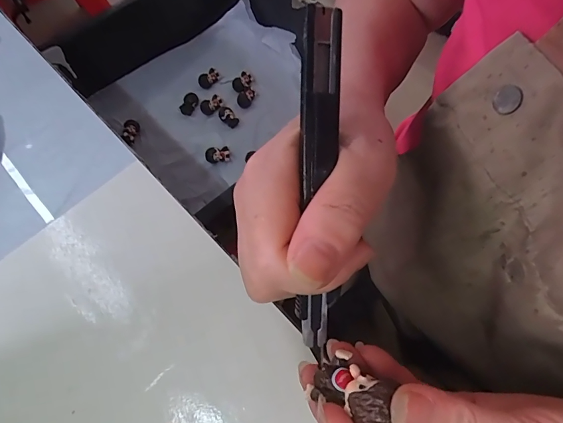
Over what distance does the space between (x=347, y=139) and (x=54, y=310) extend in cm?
20.1

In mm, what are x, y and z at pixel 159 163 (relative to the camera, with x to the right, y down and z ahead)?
(-198, -78, 623)

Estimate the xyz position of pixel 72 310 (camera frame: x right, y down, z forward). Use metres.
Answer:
(-0.126, 0.059, 0.232)

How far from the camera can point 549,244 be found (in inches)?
6.89

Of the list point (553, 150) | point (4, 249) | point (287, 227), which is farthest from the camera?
point (4, 249)

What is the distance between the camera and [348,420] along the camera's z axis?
0.14 m

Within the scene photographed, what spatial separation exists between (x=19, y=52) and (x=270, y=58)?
0.43m

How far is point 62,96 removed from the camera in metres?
0.31

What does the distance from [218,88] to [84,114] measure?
16.09 inches

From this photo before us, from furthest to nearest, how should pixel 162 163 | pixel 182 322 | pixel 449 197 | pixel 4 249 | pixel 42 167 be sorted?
pixel 162 163 > pixel 42 167 > pixel 4 249 > pixel 182 322 > pixel 449 197

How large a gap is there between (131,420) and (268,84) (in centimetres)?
59.0

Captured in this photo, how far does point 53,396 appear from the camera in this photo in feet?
0.71

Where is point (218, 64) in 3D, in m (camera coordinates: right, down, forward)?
(-0.113, -0.265, 0.697)

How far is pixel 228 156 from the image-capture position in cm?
62.5

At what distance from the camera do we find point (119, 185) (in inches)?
10.73

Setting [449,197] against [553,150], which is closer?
[553,150]

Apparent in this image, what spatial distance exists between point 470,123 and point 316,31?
9.8 cm

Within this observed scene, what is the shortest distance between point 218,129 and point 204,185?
109 mm

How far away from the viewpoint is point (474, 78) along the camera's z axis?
0.19 metres

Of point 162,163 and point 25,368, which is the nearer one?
point 25,368

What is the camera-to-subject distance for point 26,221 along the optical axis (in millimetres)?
263

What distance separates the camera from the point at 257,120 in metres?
0.65
